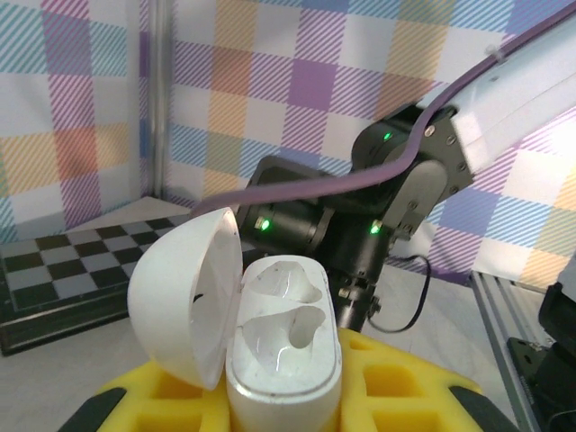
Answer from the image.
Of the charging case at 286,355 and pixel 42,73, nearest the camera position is the charging case at 286,355.
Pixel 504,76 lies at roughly 23.3 centimeters from the camera.
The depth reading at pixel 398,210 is 24.1 centimeters.
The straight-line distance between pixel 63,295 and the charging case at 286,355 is 43.0 centimeters.
